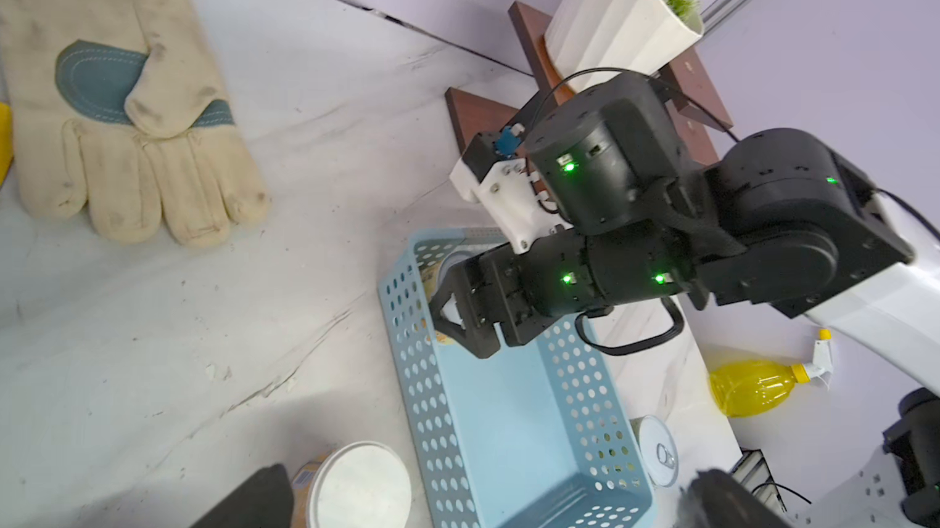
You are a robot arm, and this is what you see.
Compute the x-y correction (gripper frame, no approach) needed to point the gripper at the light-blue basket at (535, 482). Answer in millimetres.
Right 42 mm, then down 305 mm
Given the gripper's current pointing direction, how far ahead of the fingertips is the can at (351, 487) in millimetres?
110 mm
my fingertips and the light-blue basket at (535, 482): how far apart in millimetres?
382 mm
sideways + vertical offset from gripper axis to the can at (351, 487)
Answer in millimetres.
Left 90 mm, then down 151 mm
